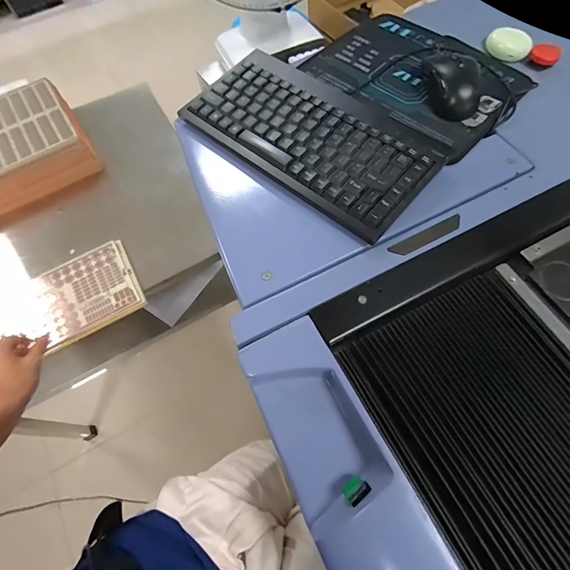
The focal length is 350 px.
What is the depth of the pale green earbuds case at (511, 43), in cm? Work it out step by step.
Edges: (484, 45), (533, 45)
Actual span ≈ 7.1 cm
Span in the image = 533 − 484 = 49 px
Depth = focal length × actual span / span in the image = 350 × 7.1 / 49 = 50.7 cm
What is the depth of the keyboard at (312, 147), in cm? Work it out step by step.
Edges: (223, 74), (412, 200)
Actual span ≈ 26.2 cm
Span in the image = √((412 − 223)² + (200 − 74)²) = 227 px
Depth = focal length × actual span / span in the image = 350 × 26.2 / 227 = 40.4 cm
